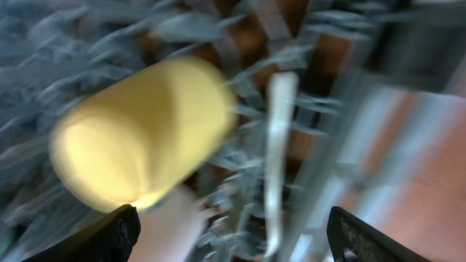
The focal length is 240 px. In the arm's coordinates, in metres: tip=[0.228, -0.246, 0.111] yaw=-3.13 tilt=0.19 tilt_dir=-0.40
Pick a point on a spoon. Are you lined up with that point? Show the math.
Spoon: pixel (280, 145)
Where the gripper would land: (253, 127)
Gap right in the image ≈ 0.023 m
Gap up in the image ≈ -0.015 m
Image right, in the arm's axes = (cos(yaw), sin(yaw)) = (cos(-3.13), sin(-3.13)) = (-1.000, -0.012)
Image up, in the arm's axes = (-sin(yaw), cos(yaw)) = (0.012, -1.000)
Move = gap right * image right + gap up * image up = 0.023 * (-1.000, -0.012) + (-0.015) * (0.012, -1.000) = (-0.023, 0.015) m
Target = tip + move = (0.228, -0.246) + (-0.023, 0.015) = (0.205, -0.231) m
Distance to move = sqrt((-0.023)^2 + 0.015^2) = 0.027 m
Lined up (within 0.02 m)? 0.027 >= 0.02, so no
